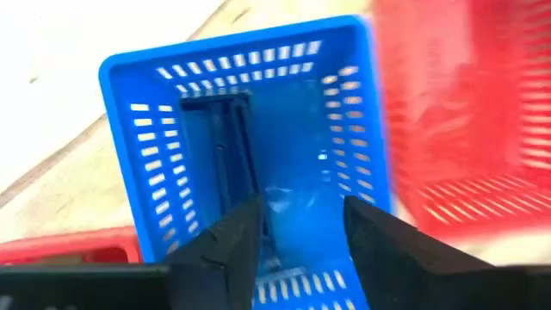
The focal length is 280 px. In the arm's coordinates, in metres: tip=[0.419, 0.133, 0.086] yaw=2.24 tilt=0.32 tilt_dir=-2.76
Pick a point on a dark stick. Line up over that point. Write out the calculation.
Dark stick: pixel (230, 141)
Going straight down, the gripper lands at: (283, 182)
Error right in the image ~ -0.034 m
Error up in the image ~ 0.025 m
Image right, in the arm's axes = (cos(yaw), sin(yaw)) = (cos(2.24), sin(2.24)) = (-0.620, 0.784)
Image up, in the arm's axes = (-sin(yaw), cos(yaw)) = (-0.784, -0.620)
Move = error right * image right + error up * image up = -0.034 * (-0.620, 0.784) + 0.025 * (-0.784, -0.620) = (0.001, -0.042) m
New position = tip + move = (0.419, 0.133) + (0.001, -0.042) = (0.420, 0.091) m
Length of the move = sqrt(0.001**2 + (-0.042)**2) = 0.042 m
Lined up before moving (within 0.02 m)? 0.042 >= 0.02, so no
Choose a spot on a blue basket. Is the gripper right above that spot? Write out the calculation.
Blue basket: pixel (129, 77)
Going straight down, the gripper lands at: (283, 182)
Error right in the image ~ -0.073 m
Error up in the image ~ 0.053 m
Image right, in the arm's axes = (cos(yaw), sin(yaw)) = (cos(2.24), sin(2.24)) = (-0.620, 0.784)
Image up, in the arm's axes = (-sin(yaw), cos(yaw)) = (-0.784, -0.620)
Move = error right * image right + error up * image up = -0.073 * (-0.620, 0.784) + 0.053 * (-0.784, -0.620) = (0.004, -0.090) m
New position = tip + move = (0.419, 0.133) + (0.004, -0.090) = (0.423, 0.043) m
Length of the move = sqrt(0.004**2 + (-0.090)**2) = 0.090 m
Lined up (within 0.02 m)? 0.090 >= 0.02, so no
